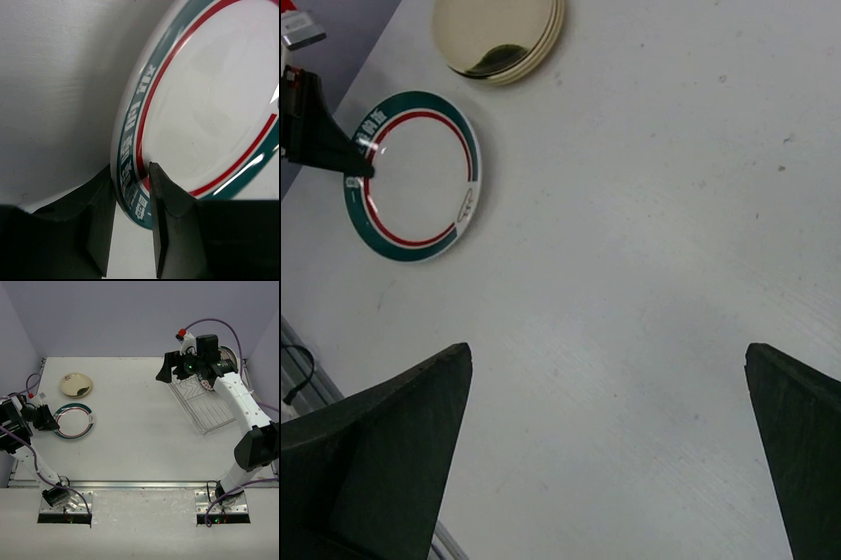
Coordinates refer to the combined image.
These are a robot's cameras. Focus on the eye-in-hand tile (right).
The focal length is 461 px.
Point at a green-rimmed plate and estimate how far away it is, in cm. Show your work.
Position in the image: (414, 175)
Opposite edges: (398, 261), (429, 92)
Size in the image = √((429 - 398)² + (261 - 92)²) = 172 px
Actual size ≈ 20.1 cm
Depth = focal length · actual size / size in the image = 461 · 20.1 / 172 = 53.9 cm
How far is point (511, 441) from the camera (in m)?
0.46
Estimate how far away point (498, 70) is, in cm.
49.6
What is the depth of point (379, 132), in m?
0.57
